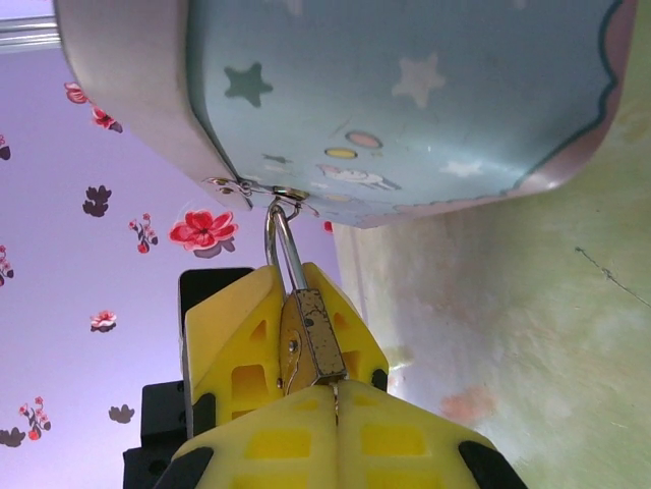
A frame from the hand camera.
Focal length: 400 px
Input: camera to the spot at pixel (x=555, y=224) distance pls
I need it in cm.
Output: About 13.0 cm.
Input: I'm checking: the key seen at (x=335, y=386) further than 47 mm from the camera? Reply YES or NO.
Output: YES
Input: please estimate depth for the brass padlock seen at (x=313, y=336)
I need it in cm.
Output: Roughly 9.5 cm.
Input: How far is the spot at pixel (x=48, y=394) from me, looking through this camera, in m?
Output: Estimated at 0.669 m.
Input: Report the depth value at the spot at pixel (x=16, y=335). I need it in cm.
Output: It's roughly 66.8 cm from the lens.
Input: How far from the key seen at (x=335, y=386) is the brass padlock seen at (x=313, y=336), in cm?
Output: That's roughly 1.4 cm.
